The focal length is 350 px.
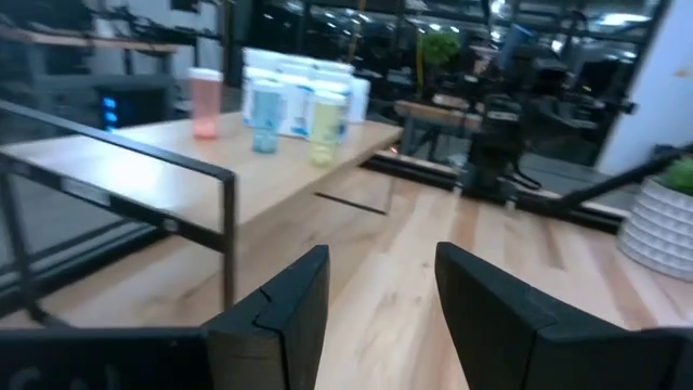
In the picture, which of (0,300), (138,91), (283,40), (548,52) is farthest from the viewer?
(283,40)

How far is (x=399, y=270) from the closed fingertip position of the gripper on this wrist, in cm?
35.0

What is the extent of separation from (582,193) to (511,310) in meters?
0.73

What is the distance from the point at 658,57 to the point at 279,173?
179.20 inches

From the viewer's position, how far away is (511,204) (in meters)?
0.70

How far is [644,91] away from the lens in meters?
3.48

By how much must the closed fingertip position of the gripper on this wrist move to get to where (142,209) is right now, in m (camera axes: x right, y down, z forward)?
(-0.131, -0.013, 0.093)

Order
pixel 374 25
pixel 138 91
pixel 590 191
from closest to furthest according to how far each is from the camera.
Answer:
pixel 590 191
pixel 138 91
pixel 374 25

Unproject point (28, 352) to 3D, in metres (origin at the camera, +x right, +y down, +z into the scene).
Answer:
(-0.033, 0.016, 0.036)

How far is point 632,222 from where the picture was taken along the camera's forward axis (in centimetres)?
58.1

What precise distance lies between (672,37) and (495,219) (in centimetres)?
414.7

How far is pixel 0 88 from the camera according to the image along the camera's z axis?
284.4 centimetres

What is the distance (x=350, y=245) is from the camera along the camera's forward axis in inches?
19.23

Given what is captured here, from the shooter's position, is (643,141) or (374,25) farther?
(374,25)

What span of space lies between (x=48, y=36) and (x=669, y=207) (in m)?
3.84

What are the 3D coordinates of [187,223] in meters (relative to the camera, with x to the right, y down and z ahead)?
(-0.089, 0.013, 0.191)

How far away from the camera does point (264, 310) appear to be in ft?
0.21

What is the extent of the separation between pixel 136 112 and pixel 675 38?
5220mm

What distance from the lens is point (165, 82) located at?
12.100 ft

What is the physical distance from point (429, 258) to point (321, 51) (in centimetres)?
469.6

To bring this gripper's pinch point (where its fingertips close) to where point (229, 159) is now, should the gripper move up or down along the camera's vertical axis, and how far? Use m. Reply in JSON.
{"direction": "up", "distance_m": 0.052}

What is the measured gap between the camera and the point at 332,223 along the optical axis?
0.54 m

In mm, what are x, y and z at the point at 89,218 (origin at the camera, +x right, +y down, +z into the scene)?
(-289, 21, 384)

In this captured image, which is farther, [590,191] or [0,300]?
[590,191]

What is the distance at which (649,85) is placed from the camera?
3.46 m

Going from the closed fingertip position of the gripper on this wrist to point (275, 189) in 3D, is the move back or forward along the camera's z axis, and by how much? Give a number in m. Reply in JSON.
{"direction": "forward", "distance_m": 0.142}

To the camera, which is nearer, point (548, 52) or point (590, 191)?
point (548, 52)
